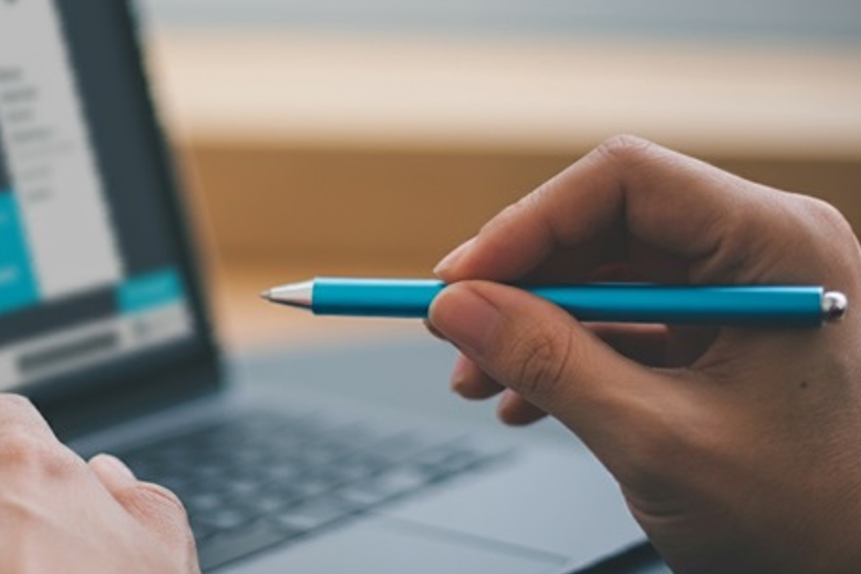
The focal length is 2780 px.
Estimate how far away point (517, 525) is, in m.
0.797
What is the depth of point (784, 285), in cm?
65.4
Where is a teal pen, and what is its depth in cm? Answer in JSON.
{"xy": [581, 302], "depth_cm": 66.2}
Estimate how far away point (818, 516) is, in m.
0.649
